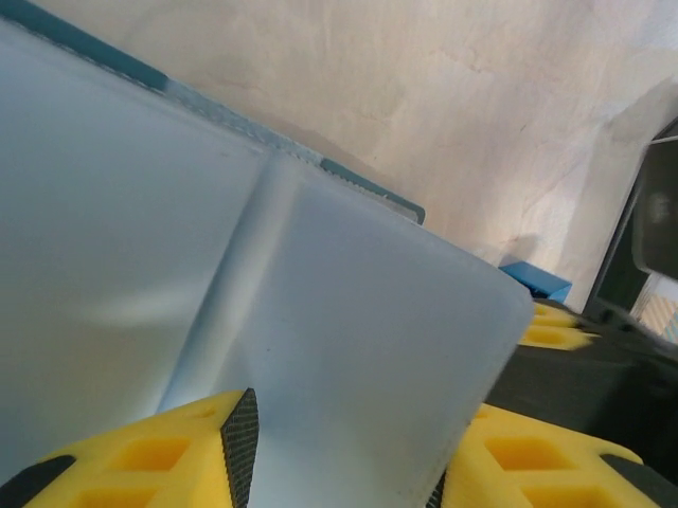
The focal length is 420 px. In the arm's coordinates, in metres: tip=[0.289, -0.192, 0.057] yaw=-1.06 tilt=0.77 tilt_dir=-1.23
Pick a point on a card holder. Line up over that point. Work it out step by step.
Card holder: at (318, 318)
Spot straight below the gripper: (236, 325)
Error right in the picture ~ -0.001 m
Error up in the picture ~ 0.026 m
Picture right, in the arm's axes = (cos(yaw), sin(yaw)) = (cos(-1.06), sin(-1.06)) = (0.489, -0.872)
Picture up, in the arm's axes = (-sin(yaw), cos(yaw)) = (0.872, 0.489)
Move = error right * picture right + error up * picture up = -0.001 * (0.489, -0.872) + 0.026 * (0.872, 0.489) = (0.022, 0.014) m
Goal = tip + move = (0.289, -0.192) + (0.022, 0.014) = (0.311, -0.178) m
Distance to move = sqrt(0.022**2 + 0.014**2) = 0.026 m
Lined up before moving (within 0.02 m)? 0.026 >= 0.02, so no
